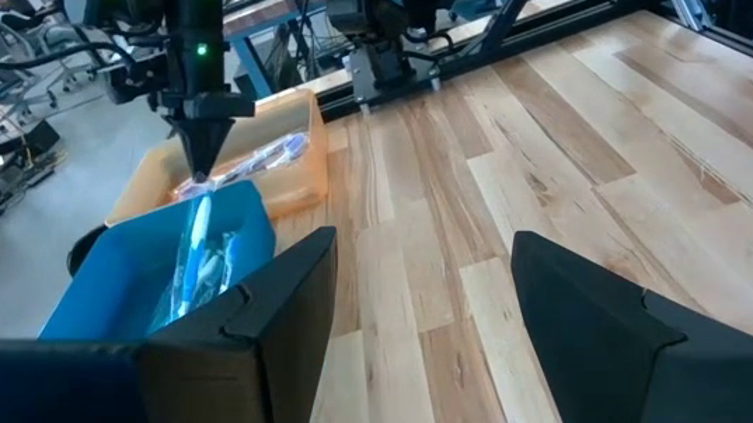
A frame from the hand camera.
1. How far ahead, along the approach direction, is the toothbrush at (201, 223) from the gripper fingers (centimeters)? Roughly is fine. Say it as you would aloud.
thirty-four centimetres
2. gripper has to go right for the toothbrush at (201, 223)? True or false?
false
